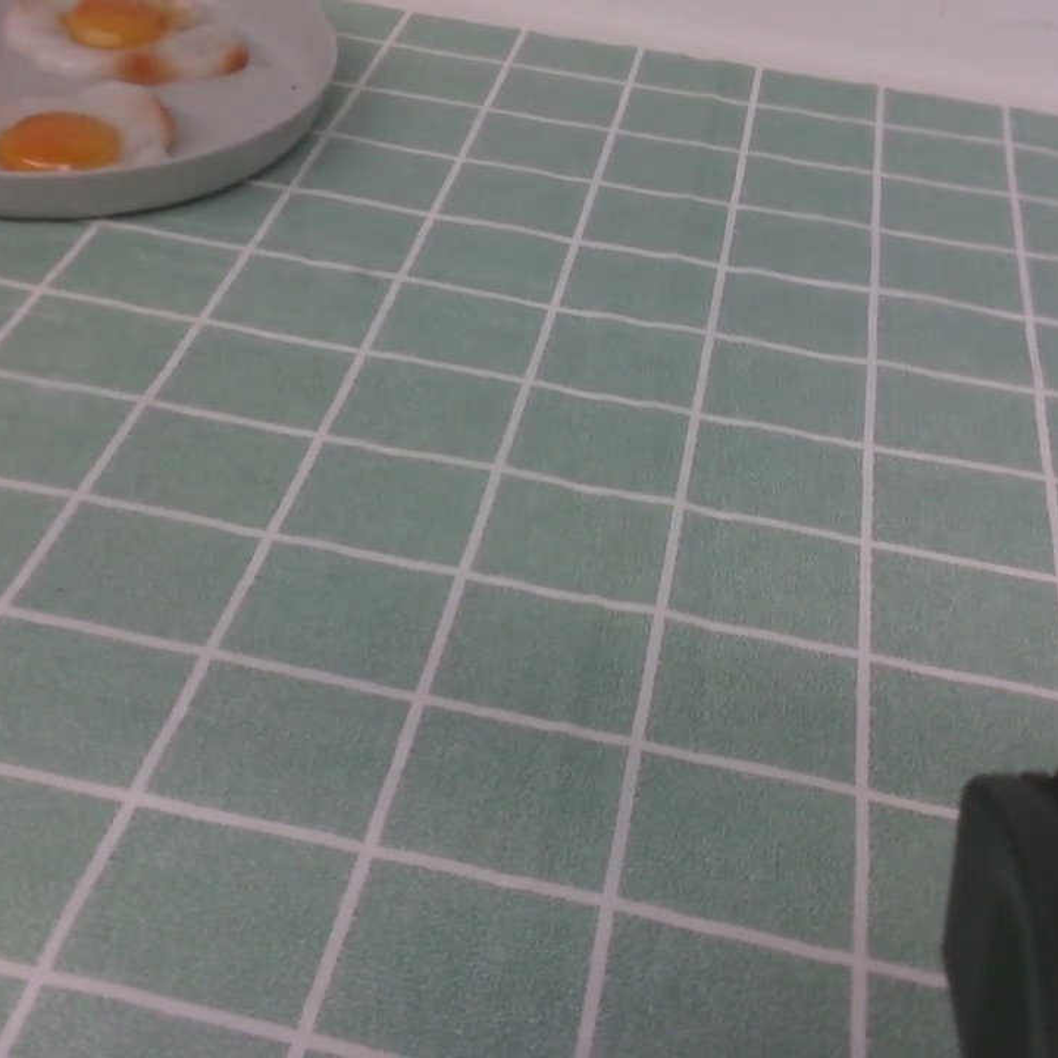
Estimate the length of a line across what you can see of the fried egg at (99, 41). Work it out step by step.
True size ≈ 8.5 cm
Opposite edges: (6, 41), (243, 41)
Apparent size = 243 − 6 = 237 px
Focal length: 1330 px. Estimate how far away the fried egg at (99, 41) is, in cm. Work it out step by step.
Distance from the camera = focal length × true size / apparent size = 1330 × 8.5 / 237 = 47.7 cm
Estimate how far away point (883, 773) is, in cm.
28.6
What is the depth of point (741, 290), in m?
0.421
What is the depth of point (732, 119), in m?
0.507
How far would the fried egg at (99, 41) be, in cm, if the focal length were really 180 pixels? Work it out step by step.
Distance from the camera = focal length × true size / apparent size = 180 × 8.5 / 237 = 6.5 cm
